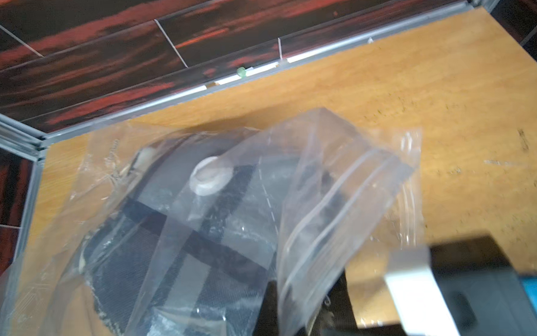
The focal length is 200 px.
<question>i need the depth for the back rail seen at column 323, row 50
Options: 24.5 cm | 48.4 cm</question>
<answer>48.4 cm</answer>
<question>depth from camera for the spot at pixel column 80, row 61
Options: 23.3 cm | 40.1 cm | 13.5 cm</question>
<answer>40.1 cm</answer>
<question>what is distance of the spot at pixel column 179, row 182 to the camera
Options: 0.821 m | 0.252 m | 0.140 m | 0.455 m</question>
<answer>0.252 m</answer>
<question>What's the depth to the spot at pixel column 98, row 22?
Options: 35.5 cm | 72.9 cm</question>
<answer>35.5 cm</answer>
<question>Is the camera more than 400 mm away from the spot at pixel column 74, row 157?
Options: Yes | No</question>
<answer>Yes</answer>
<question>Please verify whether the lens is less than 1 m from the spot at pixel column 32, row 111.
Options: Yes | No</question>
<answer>Yes</answer>
